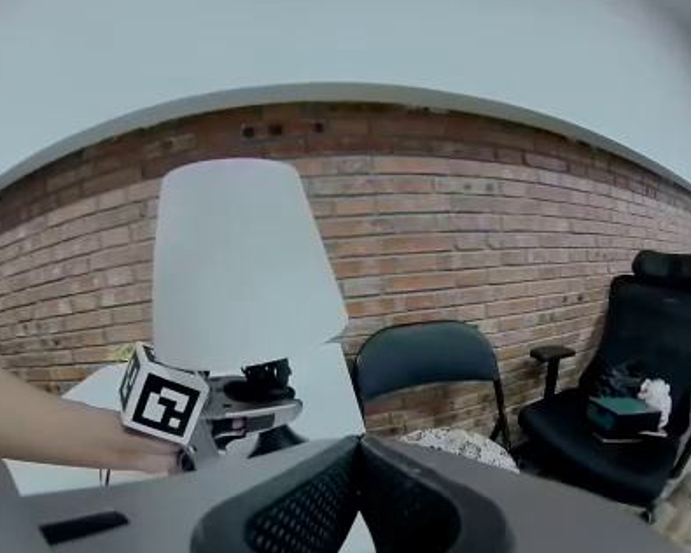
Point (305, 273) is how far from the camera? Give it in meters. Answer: 0.237
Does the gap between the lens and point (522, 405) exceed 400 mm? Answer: yes
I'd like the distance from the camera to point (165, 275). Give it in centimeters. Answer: 21.4
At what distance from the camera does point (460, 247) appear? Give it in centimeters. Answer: 79.1
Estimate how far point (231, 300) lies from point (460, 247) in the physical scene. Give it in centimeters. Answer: 75.1
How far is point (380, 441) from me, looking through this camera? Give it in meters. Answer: 0.097
